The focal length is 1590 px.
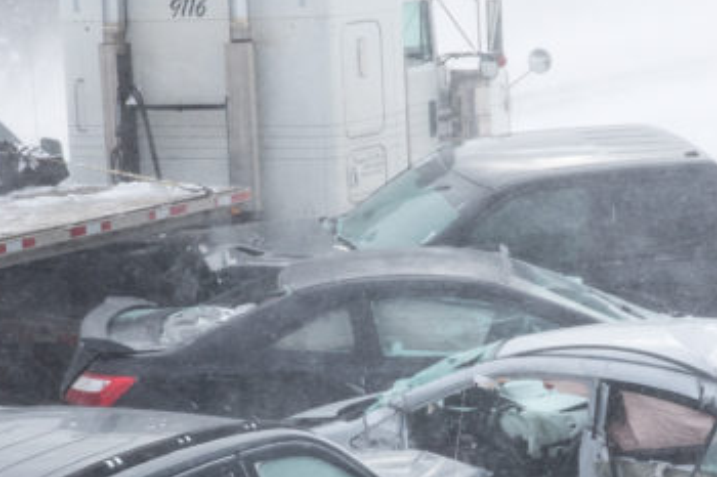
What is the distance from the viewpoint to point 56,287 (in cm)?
1010

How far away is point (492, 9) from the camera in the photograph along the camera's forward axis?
16.8 m

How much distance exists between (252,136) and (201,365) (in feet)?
14.2

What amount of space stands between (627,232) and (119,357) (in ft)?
11.6

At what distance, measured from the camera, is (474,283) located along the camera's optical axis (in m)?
8.55

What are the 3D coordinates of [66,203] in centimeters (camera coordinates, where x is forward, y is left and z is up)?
(1068, 194, 23)

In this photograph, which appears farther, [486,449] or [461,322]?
[461,322]

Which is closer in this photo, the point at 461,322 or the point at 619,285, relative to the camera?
the point at 461,322

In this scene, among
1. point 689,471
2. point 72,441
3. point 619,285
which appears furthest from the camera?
point 619,285

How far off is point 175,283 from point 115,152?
9.81 feet

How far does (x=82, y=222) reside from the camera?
9891mm

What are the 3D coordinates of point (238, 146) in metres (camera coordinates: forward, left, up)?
(12.60, 0.94, 0.72)

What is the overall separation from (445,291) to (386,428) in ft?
4.89

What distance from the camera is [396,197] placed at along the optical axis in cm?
1117

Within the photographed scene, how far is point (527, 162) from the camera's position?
35.2ft

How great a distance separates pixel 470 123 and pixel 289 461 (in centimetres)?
1119

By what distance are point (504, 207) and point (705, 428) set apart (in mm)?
4059

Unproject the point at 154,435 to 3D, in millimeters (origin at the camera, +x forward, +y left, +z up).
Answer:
(4829, 621, -599)

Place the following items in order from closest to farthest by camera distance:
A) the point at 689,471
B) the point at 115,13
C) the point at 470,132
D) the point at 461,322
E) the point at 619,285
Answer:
the point at 689,471 < the point at 461,322 < the point at 619,285 < the point at 115,13 < the point at 470,132

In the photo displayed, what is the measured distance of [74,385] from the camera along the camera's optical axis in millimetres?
8764

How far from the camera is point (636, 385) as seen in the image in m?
6.40

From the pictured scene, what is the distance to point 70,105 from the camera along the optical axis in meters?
13.5
